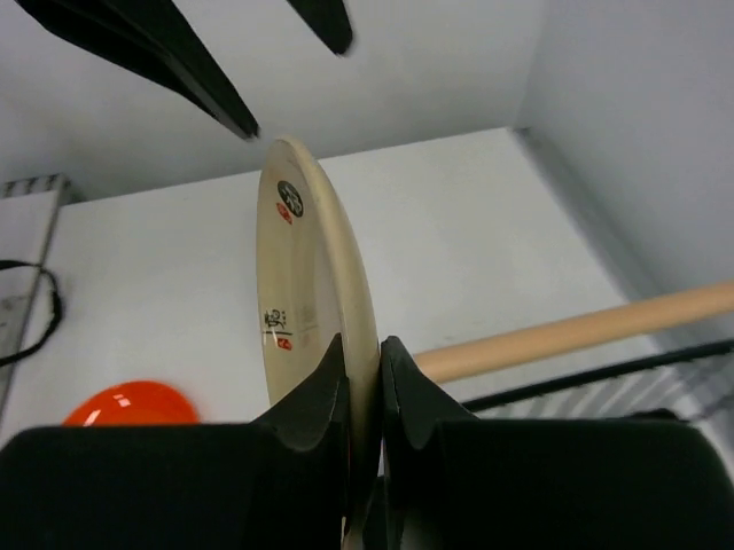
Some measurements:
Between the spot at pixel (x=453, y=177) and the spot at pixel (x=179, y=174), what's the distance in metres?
Approx. 0.459 meters
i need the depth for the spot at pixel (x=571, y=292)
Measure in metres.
Approx. 0.536 meters
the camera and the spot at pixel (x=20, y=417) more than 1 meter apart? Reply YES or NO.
NO
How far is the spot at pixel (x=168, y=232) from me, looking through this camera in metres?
Approx. 0.622 meters
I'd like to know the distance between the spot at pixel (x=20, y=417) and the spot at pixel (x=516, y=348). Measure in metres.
Approx. 0.509 meters
